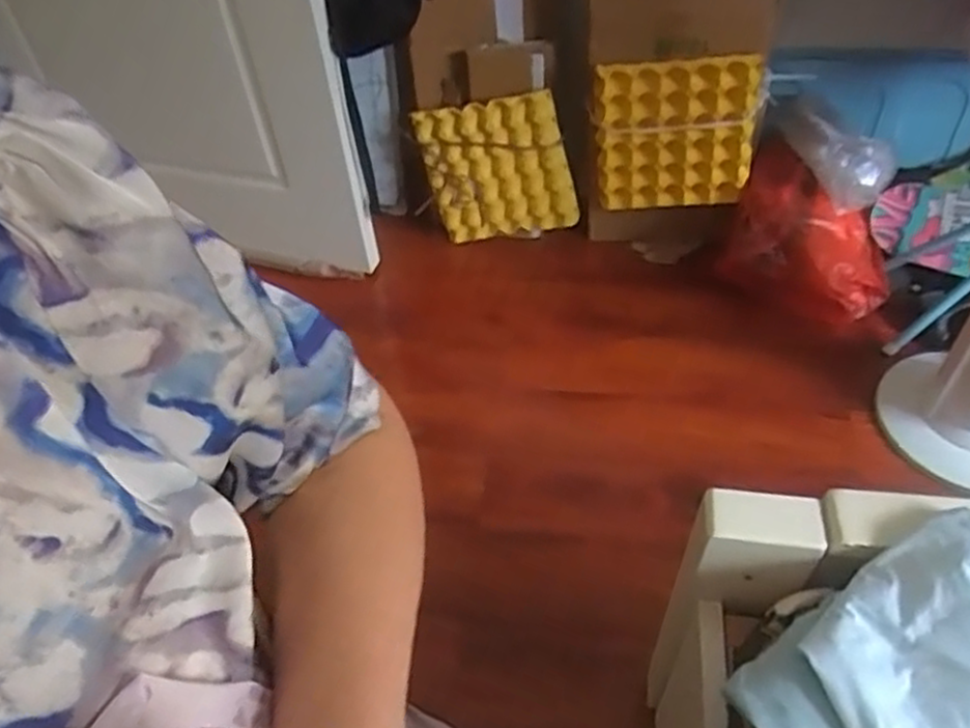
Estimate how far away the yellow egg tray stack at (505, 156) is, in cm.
155.1
